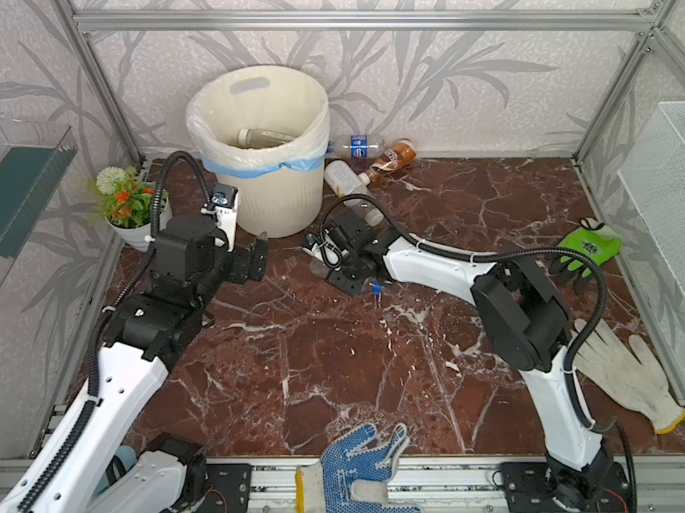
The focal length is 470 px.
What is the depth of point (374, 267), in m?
0.733
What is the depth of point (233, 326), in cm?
94.0
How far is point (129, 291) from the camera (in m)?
0.554
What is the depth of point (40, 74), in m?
0.904
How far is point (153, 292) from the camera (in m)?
0.556
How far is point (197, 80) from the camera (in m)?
1.105
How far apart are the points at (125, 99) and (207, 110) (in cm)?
31.5
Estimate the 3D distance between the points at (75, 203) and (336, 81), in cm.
64.6
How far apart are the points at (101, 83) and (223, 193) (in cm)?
62.6
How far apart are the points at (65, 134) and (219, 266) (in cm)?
37.1
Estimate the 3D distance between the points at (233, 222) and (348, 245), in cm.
21.3
